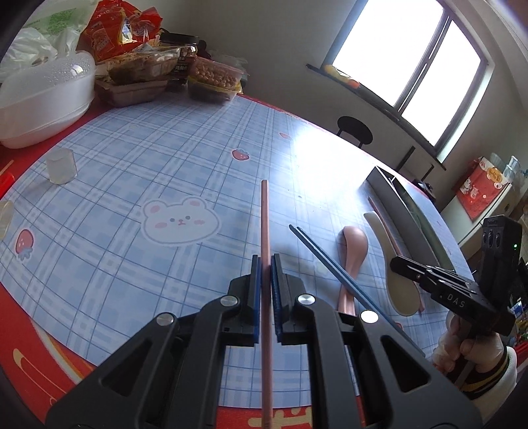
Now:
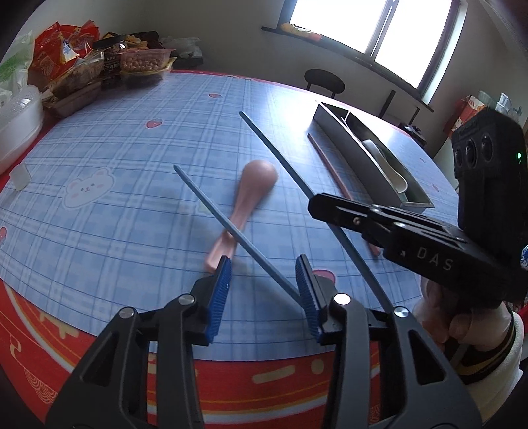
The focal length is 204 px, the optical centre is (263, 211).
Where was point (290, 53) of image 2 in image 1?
[328, 96]
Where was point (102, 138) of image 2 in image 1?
[181, 154]
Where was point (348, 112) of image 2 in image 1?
[394, 177]
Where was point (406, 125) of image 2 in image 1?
[419, 182]
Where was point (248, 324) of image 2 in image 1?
hidden
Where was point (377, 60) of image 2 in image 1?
[403, 115]
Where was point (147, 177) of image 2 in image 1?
[257, 224]
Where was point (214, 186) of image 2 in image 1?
[321, 246]
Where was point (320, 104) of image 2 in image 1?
[376, 168]
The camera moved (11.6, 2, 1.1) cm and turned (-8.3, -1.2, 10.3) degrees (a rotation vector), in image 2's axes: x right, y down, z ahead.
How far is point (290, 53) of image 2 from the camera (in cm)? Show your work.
In image 1: (328, 96)
Lens distortion: too large to triangulate
Depth by eye ~ 96.1 cm
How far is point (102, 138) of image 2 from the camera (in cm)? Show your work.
In image 1: (181, 154)
Lens distortion: too large to triangulate
Depth by eye ~ 20.0 cm
